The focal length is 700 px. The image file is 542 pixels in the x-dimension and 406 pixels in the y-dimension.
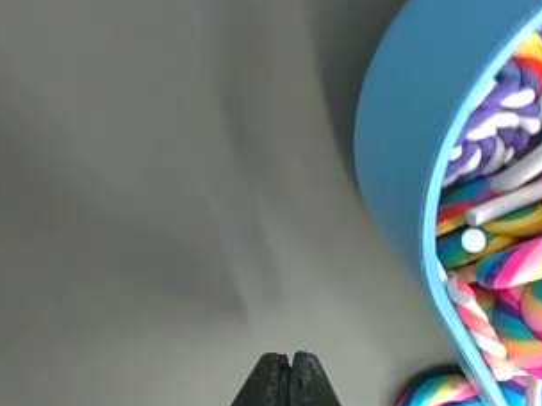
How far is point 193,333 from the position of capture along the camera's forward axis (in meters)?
0.161

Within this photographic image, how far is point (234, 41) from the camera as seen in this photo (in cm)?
13.3

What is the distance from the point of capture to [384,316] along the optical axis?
17.3 centimetres

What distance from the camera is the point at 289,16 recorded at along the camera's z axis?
0.133 metres

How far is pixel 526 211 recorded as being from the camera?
0.137 m

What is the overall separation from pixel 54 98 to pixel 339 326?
0.282ft

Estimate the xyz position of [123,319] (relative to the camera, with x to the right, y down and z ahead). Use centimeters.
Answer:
(-3.3, 2.6, 15.5)

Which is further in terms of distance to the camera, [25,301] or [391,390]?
[391,390]

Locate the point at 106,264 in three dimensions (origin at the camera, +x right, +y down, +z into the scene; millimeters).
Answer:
(-35, 13, 147)

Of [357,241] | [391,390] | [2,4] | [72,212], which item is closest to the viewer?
[2,4]

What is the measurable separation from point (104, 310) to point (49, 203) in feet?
0.093

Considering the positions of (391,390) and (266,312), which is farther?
(391,390)

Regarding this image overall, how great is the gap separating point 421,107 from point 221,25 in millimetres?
44

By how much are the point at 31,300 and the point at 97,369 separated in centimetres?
2.4

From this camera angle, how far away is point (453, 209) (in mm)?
138

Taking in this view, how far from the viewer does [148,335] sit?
0.158 meters

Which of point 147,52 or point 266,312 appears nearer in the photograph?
point 147,52

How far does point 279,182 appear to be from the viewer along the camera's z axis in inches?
5.86

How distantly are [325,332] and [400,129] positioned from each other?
73 mm

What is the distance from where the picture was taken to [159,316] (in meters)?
0.156

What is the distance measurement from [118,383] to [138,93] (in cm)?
7.1

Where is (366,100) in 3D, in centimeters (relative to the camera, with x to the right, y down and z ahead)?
(1.8, -1.9, 13.4)

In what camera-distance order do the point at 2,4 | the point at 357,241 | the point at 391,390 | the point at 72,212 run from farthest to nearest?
1. the point at 391,390
2. the point at 357,241
3. the point at 72,212
4. the point at 2,4
